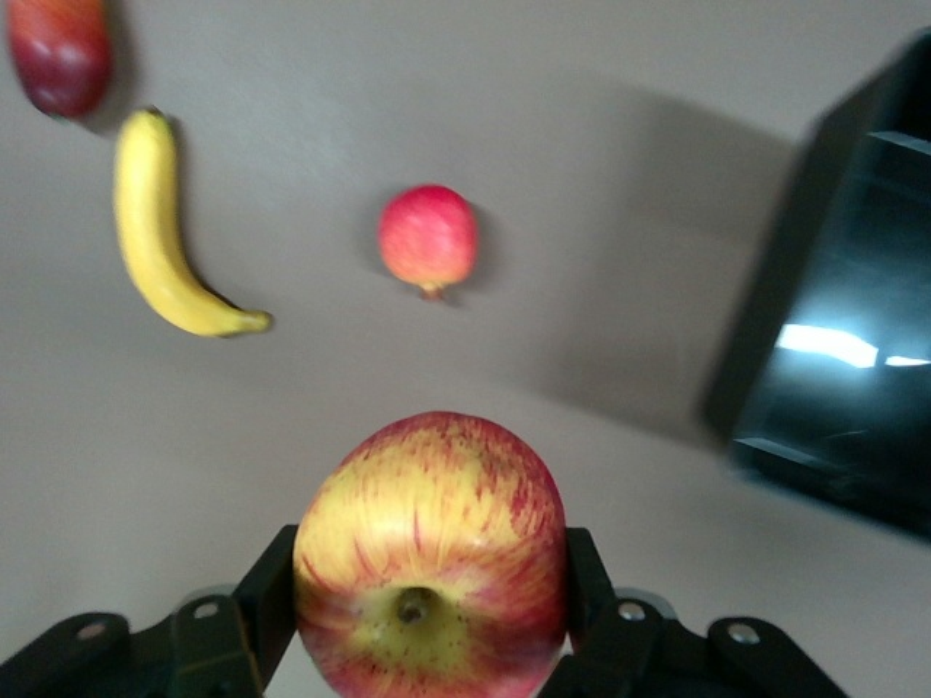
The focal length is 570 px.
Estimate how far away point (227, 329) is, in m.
0.476
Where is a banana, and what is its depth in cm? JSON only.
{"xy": [163, 277], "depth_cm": 45.5}
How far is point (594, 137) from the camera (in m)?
0.452
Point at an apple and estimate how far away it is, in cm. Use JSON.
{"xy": [431, 538], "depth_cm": 11.9}
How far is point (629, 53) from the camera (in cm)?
43.8
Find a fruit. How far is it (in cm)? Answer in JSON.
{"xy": [428, 231], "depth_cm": 40.6}
